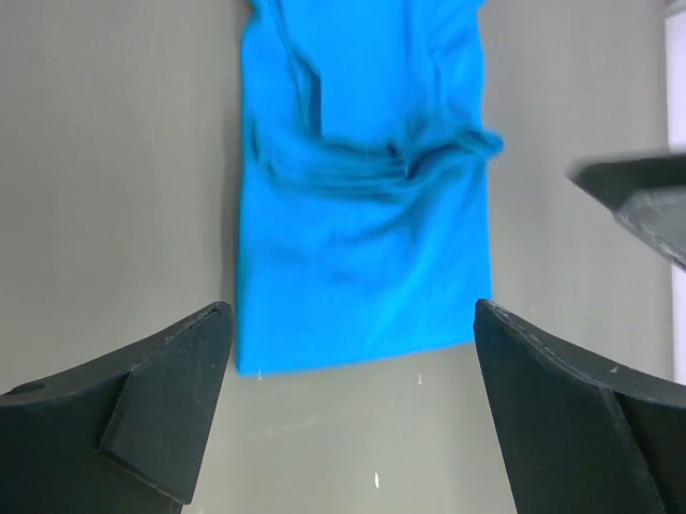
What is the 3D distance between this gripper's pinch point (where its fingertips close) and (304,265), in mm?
142

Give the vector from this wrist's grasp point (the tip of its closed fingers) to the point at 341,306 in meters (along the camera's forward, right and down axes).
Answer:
(0.153, -0.006, 0.016)

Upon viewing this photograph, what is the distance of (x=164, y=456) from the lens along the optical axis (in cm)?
9.8

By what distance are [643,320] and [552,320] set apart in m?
0.216

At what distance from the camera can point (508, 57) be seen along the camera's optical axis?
43.5 centimetres

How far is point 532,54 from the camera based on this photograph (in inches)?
17.94

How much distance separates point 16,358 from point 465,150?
1.112 ft

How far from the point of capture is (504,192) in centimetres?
43.0

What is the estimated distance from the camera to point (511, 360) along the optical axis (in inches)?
4.45

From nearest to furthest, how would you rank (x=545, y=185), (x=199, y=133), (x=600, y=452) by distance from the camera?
(x=600, y=452) → (x=199, y=133) → (x=545, y=185)

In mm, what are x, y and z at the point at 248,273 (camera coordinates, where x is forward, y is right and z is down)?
(272, -65, 10)

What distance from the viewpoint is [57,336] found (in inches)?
9.15

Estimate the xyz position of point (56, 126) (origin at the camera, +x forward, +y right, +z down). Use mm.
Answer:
(233, -164, -74)

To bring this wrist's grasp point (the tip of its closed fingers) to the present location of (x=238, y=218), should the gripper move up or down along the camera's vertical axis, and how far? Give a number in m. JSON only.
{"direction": "up", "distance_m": 0.046}

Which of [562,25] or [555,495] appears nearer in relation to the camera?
[555,495]

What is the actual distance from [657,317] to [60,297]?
0.720 meters

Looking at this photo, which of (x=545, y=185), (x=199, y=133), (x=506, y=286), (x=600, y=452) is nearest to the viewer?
(x=600, y=452)

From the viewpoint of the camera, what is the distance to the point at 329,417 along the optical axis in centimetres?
32.2

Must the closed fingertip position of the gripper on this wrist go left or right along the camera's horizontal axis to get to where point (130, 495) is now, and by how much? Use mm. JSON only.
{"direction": "left", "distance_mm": 45}

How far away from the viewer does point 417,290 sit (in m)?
0.343

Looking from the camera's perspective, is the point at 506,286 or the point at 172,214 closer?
the point at 172,214

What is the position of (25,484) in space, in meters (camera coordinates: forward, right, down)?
(0.061, -0.047, 0.033)

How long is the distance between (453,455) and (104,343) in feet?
1.032

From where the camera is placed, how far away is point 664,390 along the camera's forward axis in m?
0.072

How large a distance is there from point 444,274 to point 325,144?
0.490 feet

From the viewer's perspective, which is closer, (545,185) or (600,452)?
(600,452)

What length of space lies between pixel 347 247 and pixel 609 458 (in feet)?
0.802
